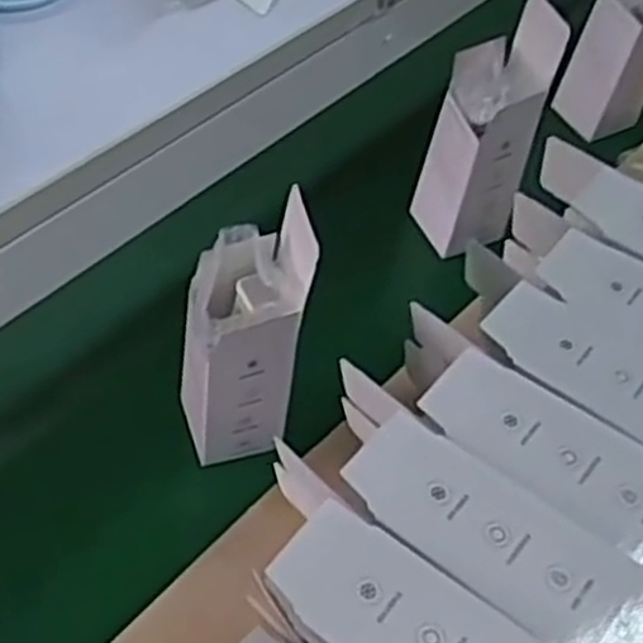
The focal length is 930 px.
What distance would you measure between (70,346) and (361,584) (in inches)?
17.11

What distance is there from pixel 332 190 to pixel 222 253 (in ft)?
0.864

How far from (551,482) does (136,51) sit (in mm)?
345

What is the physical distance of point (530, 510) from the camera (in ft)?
1.783

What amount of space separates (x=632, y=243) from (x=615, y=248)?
1.6cm

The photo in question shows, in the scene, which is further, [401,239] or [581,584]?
[401,239]

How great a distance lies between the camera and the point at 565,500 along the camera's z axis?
55.0 centimetres

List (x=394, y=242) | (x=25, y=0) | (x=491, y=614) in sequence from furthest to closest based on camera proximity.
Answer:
(x=394, y=242) → (x=491, y=614) → (x=25, y=0)

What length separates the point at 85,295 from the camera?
836mm

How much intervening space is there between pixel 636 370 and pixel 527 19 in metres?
0.370

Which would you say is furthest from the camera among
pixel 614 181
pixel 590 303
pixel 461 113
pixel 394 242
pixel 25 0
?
pixel 394 242

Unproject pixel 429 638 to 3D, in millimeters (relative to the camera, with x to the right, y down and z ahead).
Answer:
(56, 165, 491)

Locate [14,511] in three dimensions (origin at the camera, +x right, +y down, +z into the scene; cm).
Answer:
(-28.3, 17.5, 84.1)

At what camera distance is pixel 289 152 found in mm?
859

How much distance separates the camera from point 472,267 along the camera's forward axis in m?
0.721

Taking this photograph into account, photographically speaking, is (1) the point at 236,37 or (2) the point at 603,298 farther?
(2) the point at 603,298

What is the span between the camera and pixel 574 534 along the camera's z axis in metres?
0.536

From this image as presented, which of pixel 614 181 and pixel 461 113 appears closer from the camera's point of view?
pixel 614 181

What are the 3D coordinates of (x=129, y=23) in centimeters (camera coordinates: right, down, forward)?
(-7.9, -12.2, 37.7)

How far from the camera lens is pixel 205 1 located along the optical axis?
39.0cm

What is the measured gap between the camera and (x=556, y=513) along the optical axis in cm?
54.3

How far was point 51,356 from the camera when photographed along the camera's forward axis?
0.841 meters

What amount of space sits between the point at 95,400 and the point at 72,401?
22 millimetres
